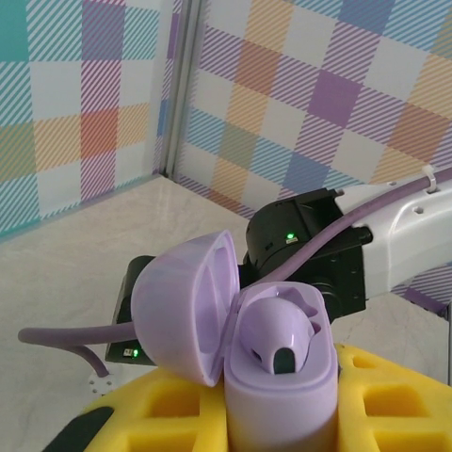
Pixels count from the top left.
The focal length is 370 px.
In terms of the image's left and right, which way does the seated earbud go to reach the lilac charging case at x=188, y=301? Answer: left
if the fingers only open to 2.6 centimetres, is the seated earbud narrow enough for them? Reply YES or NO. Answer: YES
